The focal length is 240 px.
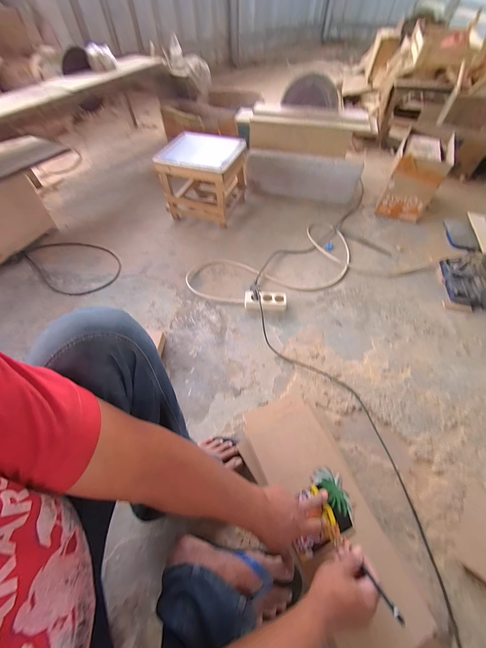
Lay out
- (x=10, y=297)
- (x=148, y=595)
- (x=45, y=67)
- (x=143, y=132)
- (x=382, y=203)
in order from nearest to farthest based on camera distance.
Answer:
(x=148, y=595) < (x=10, y=297) < (x=382, y=203) < (x=45, y=67) < (x=143, y=132)

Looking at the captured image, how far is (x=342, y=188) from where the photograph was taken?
49.33 inches

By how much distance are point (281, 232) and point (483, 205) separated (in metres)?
1.269

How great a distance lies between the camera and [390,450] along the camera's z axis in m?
0.638

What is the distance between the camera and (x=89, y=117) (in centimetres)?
199.5

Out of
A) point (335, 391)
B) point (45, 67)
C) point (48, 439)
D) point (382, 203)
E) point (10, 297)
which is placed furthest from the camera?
point (45, 67)

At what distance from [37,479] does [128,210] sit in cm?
135.2

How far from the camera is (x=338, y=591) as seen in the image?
1.210 feet

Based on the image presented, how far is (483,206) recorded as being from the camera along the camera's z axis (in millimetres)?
1400

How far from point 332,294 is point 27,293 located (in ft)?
4.026

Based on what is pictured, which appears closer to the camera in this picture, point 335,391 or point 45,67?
point 335,391

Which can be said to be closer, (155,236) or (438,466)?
(438,466)

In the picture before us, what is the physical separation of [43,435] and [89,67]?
6.274 ft

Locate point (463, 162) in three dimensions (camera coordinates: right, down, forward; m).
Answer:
(1.278, -0.935, 1.380)

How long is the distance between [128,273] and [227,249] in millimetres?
446

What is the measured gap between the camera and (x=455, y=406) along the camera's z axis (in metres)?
0.700

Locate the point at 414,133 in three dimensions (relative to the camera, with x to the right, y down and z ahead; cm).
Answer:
(83.4, -92.7, 115.8)

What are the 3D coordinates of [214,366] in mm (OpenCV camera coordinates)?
(-93, 141, 780)

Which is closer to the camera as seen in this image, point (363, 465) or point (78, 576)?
point (78, 576)

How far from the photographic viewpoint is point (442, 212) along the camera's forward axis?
1.539 meters

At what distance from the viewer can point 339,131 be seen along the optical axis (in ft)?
3.748

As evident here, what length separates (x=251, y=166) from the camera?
4.176 feet

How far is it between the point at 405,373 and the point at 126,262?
1177 mm
